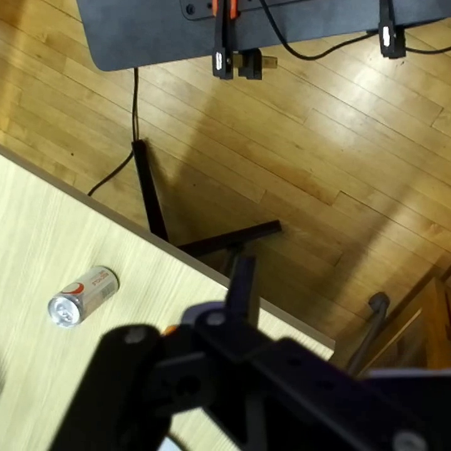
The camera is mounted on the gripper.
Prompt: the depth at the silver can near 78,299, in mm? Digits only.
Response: 673

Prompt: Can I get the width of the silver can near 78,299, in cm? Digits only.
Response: 5.2

